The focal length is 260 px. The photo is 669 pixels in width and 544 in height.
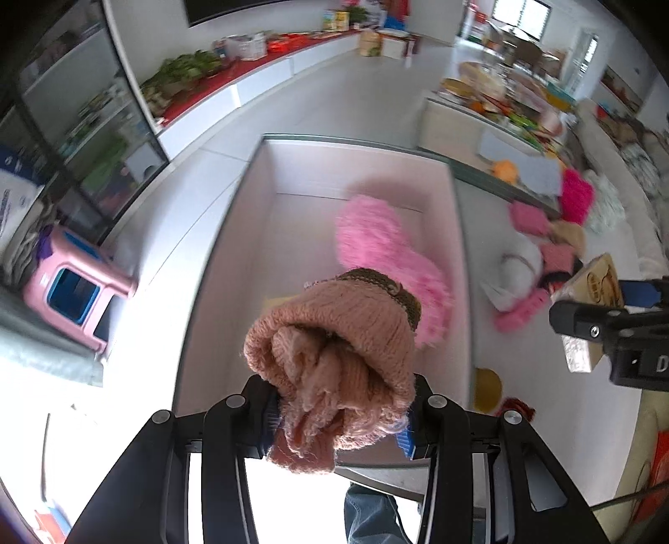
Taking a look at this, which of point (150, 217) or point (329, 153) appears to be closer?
point (329, 153)

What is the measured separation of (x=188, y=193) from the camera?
0.958 m

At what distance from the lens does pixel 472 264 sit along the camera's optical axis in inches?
11.21

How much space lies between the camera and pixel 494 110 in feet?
2.152

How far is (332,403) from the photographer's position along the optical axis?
0.070 m

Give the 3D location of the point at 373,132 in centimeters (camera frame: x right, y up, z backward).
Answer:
(18.7, 77.2, -112.4)

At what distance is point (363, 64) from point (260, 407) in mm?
2441

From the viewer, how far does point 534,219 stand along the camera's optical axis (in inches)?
11.68

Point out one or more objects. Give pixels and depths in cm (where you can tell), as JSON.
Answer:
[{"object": "pink stool", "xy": [75, 289]}, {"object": "open box", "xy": [356, 168], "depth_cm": 24.6}, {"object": "rolled salmon-pink knit hat", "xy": [335, 364], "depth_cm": 7.2}]

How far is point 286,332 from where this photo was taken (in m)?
0.075

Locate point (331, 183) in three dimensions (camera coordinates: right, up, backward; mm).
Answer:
(-5, 115, -273)

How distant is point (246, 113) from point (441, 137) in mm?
1329

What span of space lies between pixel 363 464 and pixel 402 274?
5.27 inches

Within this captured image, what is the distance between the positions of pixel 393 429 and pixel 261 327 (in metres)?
0.055

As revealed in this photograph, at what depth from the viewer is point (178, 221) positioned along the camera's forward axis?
0.897m

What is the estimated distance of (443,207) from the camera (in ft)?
0.716

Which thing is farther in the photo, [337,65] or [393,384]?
[337,65]

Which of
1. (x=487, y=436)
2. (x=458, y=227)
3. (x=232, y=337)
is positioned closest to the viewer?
(x=487, y=436)
